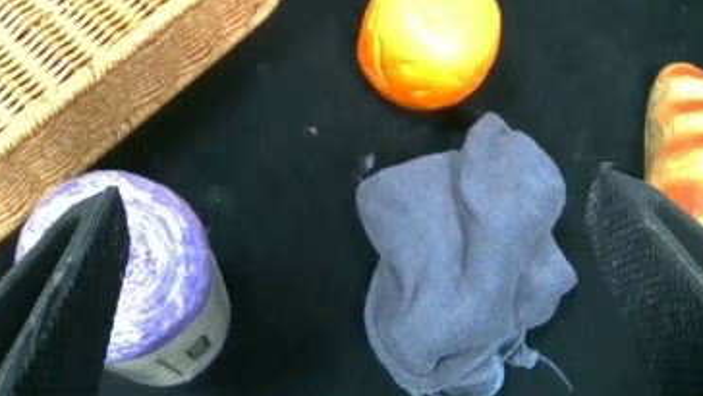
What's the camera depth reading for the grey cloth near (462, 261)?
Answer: About 0.269 m
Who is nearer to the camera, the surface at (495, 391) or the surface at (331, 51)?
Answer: The surface at (495, 391)
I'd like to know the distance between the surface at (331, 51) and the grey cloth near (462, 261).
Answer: About 0.154 m
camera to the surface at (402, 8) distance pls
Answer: About 0.298 m
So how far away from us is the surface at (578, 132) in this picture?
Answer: About 0.365 m
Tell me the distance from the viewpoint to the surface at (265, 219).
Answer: About 0.317 m
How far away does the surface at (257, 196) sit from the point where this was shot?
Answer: About 0.321 m
